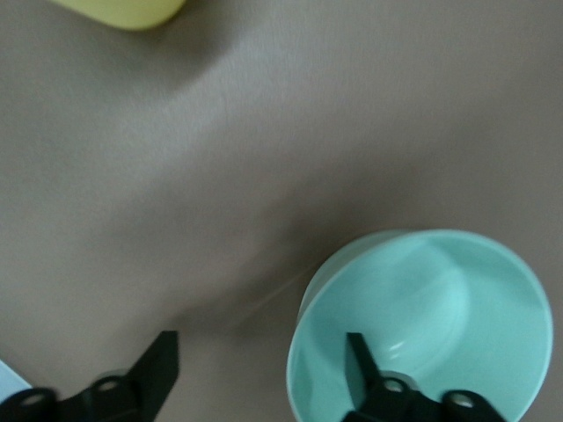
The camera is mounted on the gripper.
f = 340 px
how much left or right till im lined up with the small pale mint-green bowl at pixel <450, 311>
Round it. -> Right: 10 cm
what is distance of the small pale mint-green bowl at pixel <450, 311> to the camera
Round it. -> Approx. 19 cm
